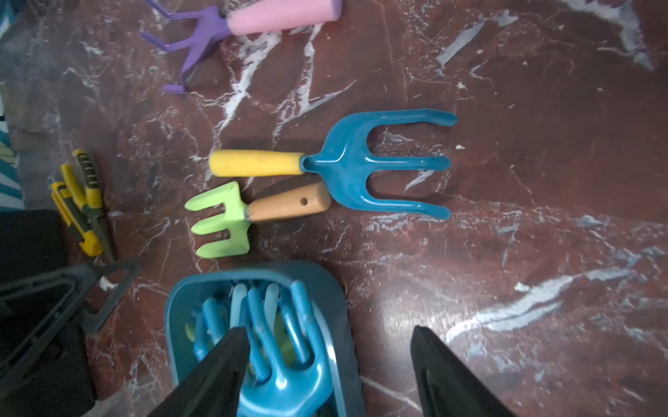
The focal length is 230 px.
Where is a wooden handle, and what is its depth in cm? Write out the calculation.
Location: (307, 200)
Edge pixels: (285, 192), (291, 217)
Size in pixels = √((291 − 285)² + (217 − 192)²) = 26 px
Actual size ≈ 2.1 cm
Depth = focal length × actual size / size in pixels = 230 × 2.1 / 26 = 18.6 cm
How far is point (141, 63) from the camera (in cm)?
29.3
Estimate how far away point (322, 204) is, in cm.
18.9
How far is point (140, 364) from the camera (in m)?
0.349
